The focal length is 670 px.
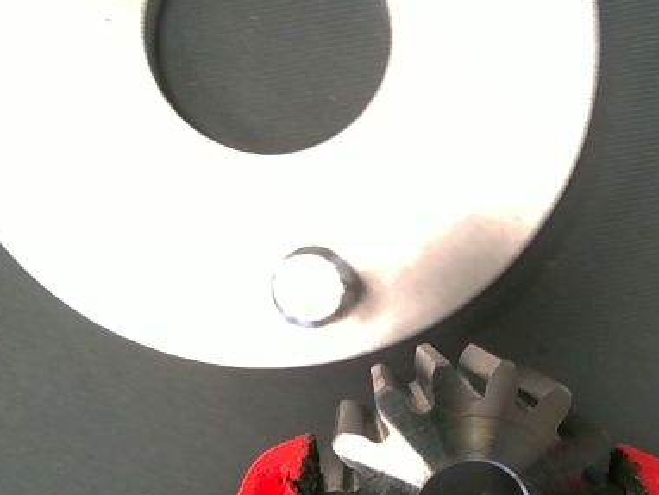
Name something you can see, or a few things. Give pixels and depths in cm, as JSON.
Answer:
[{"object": "carrier disc", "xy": [78, 228], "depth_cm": 13.9}]

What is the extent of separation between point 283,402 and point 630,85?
10.2cm

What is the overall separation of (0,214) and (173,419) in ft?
0.17

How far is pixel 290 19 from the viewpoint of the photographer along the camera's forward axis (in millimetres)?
147

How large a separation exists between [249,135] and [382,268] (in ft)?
0.13

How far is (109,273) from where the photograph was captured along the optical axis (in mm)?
138

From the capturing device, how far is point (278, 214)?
0.453ft

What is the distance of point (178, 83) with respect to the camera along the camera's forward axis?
0.15m

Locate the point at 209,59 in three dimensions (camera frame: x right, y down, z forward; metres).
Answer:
(-0.025, -0.039, 0.147)

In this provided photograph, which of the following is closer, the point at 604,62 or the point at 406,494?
the point at 406,494

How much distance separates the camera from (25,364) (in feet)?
0.47

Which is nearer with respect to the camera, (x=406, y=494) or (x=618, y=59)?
(x=406, y=494)

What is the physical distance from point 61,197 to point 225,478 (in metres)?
0.07

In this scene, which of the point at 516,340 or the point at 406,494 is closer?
the point at 406,494

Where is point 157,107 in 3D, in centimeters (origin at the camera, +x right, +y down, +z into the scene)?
(-3.4, -2.8, 14.0)

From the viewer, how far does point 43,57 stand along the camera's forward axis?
141mm

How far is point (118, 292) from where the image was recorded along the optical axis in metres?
0.14

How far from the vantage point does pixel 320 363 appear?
14.1 centimetres
